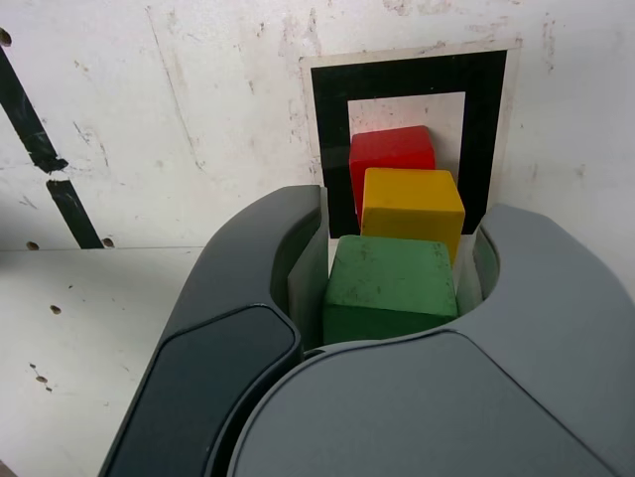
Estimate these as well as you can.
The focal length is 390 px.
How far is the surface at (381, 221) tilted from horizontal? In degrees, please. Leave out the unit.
5
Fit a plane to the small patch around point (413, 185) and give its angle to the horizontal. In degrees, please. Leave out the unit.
89
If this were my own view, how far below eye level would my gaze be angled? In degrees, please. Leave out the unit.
56
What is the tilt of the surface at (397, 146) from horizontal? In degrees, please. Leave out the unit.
88
